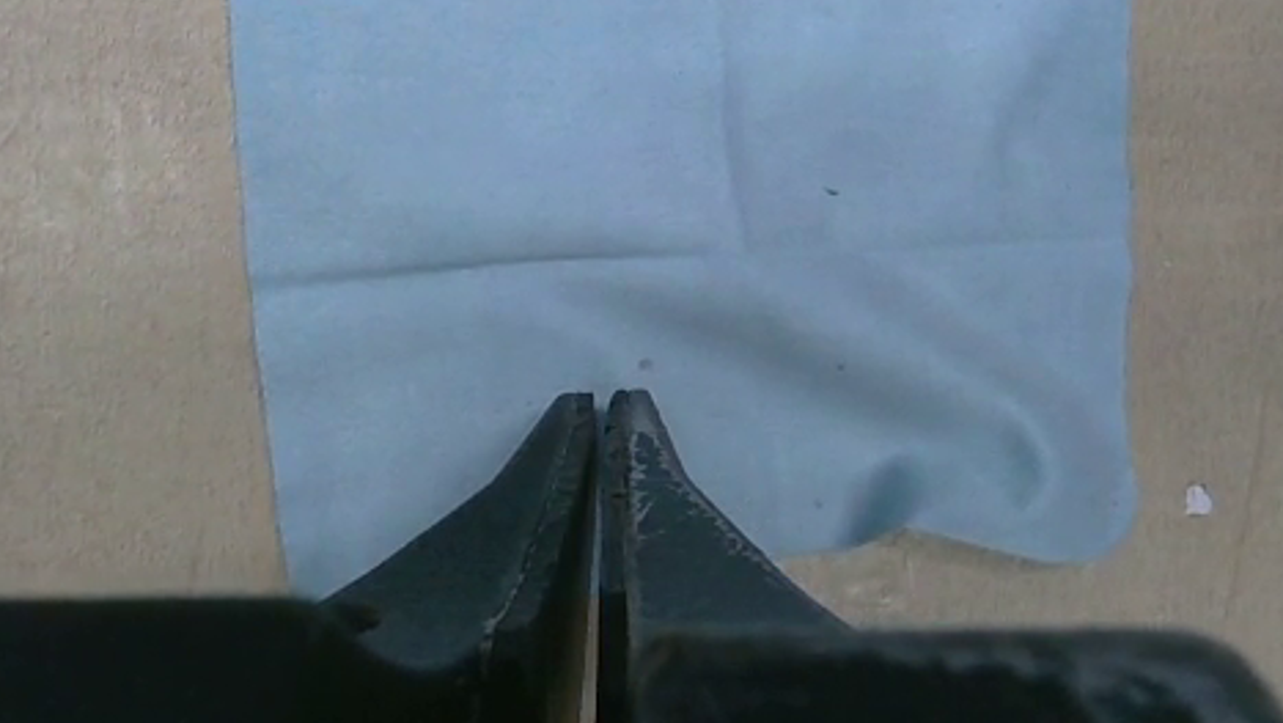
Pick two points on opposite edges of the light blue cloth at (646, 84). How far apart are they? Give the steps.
Physical size ~ 13.5 cm
Endpoints: (237, 102), (1123, 64)
Size in the image = sqrt((1123 - 237)**2 + (102 - 64)**2) = 887 px
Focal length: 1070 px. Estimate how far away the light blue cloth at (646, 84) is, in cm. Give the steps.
Depth = focal length * physical size / size in the image = 1070 * 13.5 / 887 = 16.3 cm
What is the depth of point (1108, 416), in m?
0.17
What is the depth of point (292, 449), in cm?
14.4
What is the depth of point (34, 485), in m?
0.14
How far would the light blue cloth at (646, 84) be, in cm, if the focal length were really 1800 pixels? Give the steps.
Depth = focal length * physical size / size in the image = 1800 * 13.5 / 887 = 27.4 cm
